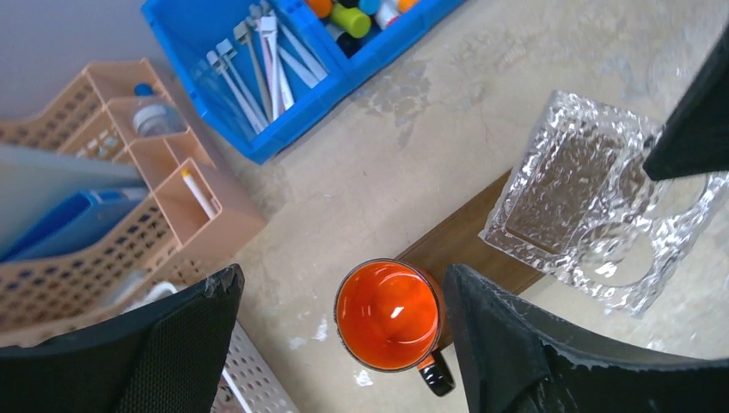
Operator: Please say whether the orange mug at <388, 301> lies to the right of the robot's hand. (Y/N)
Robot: Y
